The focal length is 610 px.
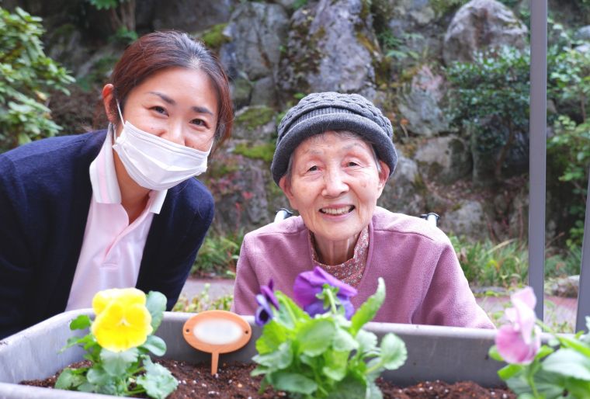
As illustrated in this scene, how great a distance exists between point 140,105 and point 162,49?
8.0 inches

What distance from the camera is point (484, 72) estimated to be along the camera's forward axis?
24.4ft

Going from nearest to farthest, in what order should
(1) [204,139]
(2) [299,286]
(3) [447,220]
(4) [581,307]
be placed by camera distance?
(2) [299,286], (4) [581,307], (1) [204,139], (3) [447,220]

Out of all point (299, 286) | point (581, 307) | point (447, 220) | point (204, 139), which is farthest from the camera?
point (447, 220)

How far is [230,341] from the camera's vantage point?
1.08m

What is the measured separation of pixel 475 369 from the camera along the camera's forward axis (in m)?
1.01

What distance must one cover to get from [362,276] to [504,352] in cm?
102

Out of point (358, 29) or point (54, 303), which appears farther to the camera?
point (358, 29)

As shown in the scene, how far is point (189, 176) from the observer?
2.06 meters

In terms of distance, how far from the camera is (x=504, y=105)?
7.35 metres

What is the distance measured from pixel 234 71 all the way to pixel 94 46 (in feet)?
10.6

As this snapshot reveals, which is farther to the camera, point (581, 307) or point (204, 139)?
point (204, 139)

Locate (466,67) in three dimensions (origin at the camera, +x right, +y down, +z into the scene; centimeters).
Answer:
(212, -163, 762)

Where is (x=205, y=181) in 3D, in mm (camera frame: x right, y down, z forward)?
(-1065, -217, 7305)

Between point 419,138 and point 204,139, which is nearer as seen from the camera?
point 204,139

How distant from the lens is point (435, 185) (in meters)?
7.68

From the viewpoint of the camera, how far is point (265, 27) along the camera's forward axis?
8.97 m

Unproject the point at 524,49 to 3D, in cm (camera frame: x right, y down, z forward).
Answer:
(304, -199, 816)

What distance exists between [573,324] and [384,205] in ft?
10.2

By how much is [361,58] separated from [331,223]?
20.9 feet

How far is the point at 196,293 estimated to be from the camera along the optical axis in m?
5.65

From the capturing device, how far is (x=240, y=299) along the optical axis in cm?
173

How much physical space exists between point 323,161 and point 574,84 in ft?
22.5
